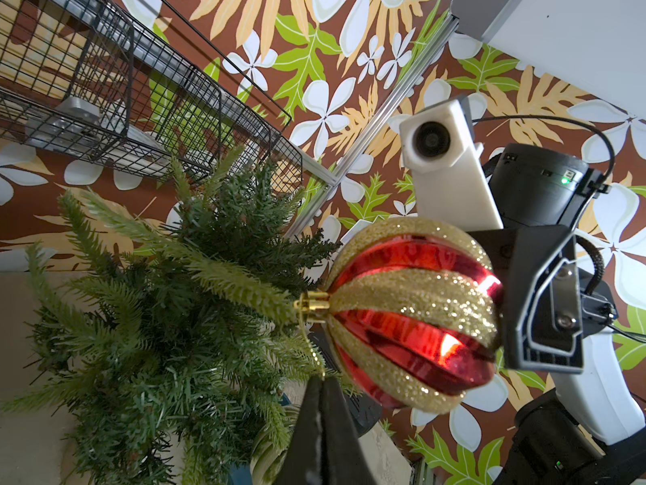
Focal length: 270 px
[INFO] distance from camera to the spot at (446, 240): 102 mm.
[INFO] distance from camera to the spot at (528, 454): 375 mm.
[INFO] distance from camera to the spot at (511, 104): 725 mm.
